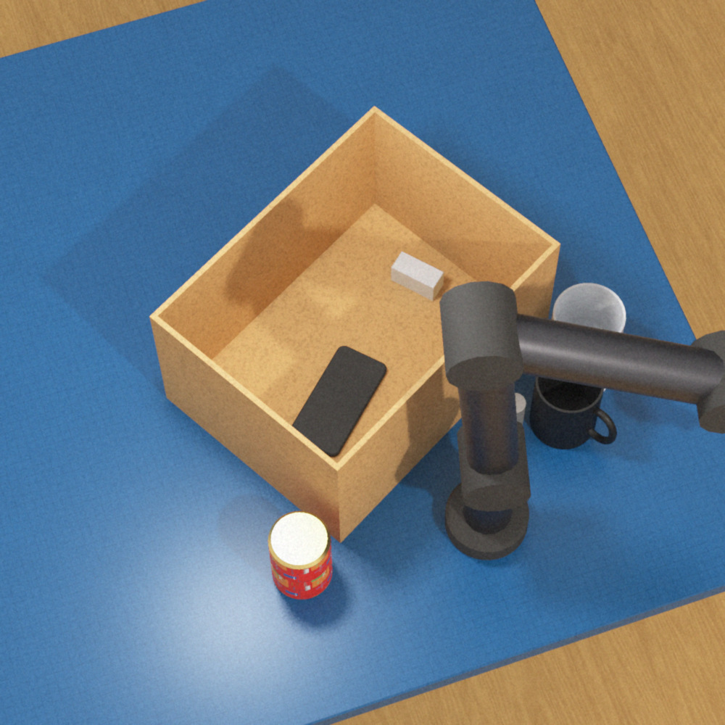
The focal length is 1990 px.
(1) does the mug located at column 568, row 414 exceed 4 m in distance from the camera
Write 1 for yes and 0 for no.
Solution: 0
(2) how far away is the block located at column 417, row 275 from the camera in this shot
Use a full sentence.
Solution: From the viewpoint of this photo, the block located at column 417, row 275 is 2.58 m away.
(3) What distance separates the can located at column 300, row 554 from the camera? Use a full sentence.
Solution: From where the picture was taken, the can located at column 300, row 554 is about 2.33 m away.
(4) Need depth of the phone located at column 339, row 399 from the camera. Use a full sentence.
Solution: Relative to the camera, the phone located at column 339, row 399 sits at a depth of 2.53 m.
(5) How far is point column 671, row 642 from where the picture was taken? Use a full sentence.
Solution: Measured from the camera, point column 671, row 642 is 3.15 m away.
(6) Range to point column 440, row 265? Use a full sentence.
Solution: The range from the camera to point column 440, row 265 is 2.63 m.
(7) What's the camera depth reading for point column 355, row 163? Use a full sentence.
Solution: The estimated depth of point column 355, row 163 from the camera is 2.54 m.
